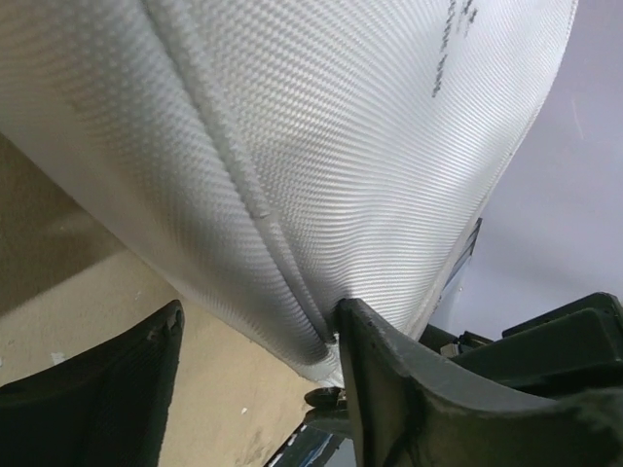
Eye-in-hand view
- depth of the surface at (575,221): 65.6 cm.
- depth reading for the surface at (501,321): 80.1 cm.
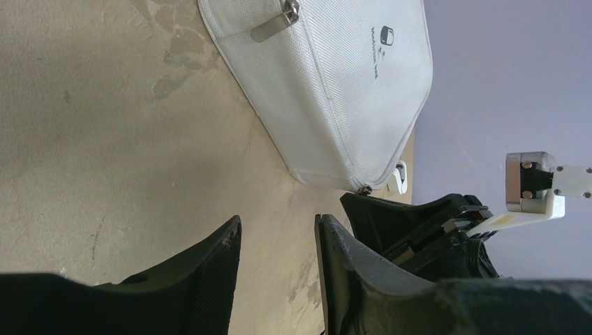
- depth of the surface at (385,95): 31.6 cm.
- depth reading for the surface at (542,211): 18.9 cm.
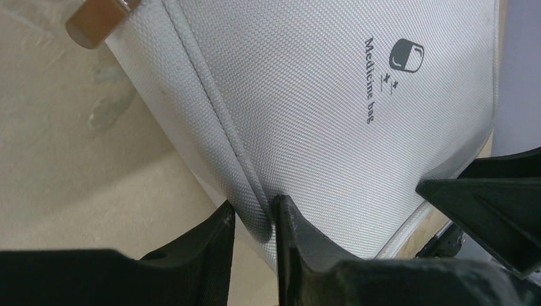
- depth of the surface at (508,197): 18.0 cm.
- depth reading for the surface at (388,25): 14.5 cm.
